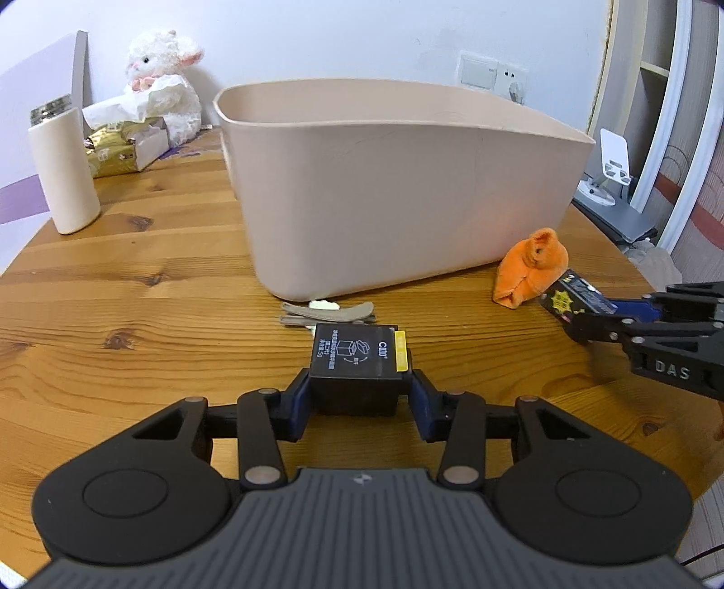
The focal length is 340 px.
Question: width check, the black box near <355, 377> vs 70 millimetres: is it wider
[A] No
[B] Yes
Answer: [A] No

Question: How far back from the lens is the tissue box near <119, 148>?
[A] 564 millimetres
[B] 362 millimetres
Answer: [B] 362 millimetres

